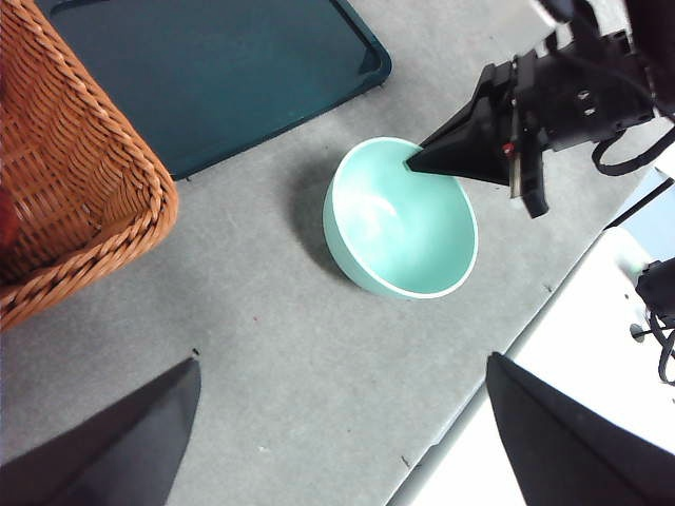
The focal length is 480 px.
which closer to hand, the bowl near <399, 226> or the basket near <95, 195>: The basket.
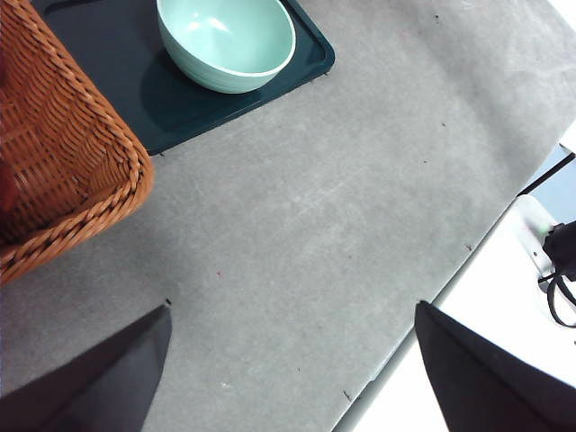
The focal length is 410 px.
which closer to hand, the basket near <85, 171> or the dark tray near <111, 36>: The basket.
